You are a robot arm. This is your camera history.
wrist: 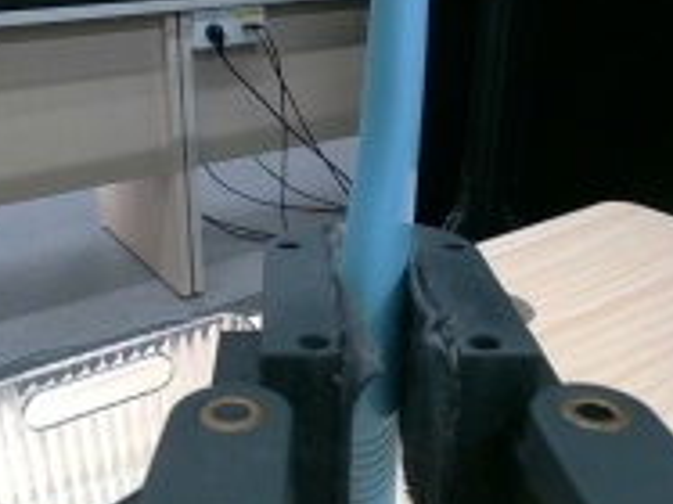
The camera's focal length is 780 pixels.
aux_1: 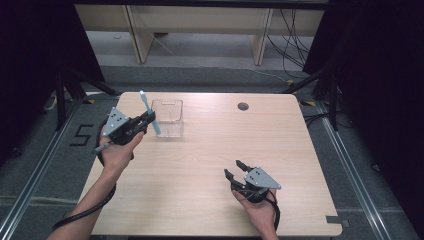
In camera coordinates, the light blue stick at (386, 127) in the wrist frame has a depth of 9 centimetres.
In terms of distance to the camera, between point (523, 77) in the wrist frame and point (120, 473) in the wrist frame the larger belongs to point (523, 77) in the wrist frame.
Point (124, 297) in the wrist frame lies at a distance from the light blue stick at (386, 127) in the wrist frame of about 193 centimetres.
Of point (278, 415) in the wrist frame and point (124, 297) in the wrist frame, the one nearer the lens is point (278, 415) in the wrist frame.
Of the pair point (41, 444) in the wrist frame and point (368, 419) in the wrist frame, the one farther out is point (41, 444) in the wrist frame.
